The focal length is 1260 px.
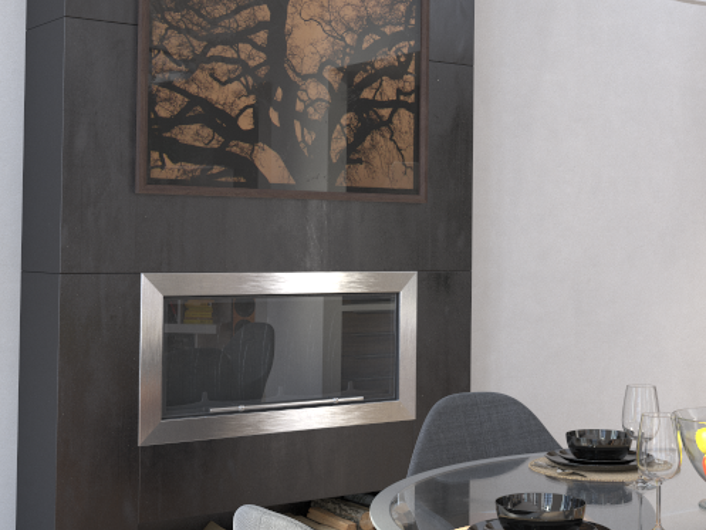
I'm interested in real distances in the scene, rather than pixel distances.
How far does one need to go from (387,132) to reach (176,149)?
774mm

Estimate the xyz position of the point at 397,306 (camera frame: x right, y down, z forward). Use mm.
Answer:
(153, 140, 4331)

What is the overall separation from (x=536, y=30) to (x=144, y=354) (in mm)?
2209

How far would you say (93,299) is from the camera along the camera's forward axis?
3.72 metres

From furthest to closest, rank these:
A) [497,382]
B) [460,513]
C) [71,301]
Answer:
[497,382]
[71,301]
[460,513]

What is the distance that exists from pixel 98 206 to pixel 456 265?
1.33 m

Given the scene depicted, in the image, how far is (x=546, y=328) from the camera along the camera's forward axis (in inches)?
201

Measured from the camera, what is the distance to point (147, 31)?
3.76 metres

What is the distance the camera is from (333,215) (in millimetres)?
4164

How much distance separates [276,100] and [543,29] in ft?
5.04

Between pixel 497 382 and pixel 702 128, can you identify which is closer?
pixel 497 382

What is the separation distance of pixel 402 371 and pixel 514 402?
0.88 metres

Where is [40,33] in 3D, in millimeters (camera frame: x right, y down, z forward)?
(-925, -690, 3813)

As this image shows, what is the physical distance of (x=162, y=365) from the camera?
386 centimetres

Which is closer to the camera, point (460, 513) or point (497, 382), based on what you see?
point (460, 513)

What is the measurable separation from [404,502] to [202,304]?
4.91ft

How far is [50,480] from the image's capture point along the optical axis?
12.2ft

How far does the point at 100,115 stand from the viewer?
3.72m

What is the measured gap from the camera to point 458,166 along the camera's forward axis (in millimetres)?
4448

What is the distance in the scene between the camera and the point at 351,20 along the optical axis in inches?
164

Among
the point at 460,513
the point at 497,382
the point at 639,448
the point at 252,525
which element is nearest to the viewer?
the point at 252,525

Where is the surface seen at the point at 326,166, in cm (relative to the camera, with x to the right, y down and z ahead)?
(-9, -32, 412)

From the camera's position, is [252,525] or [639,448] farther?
[639,448]
